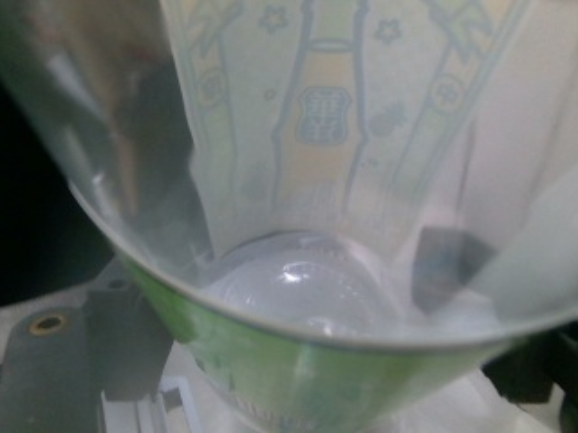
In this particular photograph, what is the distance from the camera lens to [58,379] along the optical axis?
5.4 cm

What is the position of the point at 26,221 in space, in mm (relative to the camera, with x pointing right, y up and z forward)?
(-842, -14, 1219)

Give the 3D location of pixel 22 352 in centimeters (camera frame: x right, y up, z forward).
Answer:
(-4.1, -2.1, 5.8)

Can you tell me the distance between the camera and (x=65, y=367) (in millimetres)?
56

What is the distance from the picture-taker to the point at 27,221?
4.009 ft

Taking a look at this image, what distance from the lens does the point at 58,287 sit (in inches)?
56.06

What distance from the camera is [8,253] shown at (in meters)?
1.263

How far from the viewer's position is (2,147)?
106.2 centimetres

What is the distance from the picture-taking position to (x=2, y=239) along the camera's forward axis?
122.4 cm

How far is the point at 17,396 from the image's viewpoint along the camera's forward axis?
0.167ft

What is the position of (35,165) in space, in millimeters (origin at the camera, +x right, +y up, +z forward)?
(-751, 153, 1126)

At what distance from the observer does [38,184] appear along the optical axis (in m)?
1.168
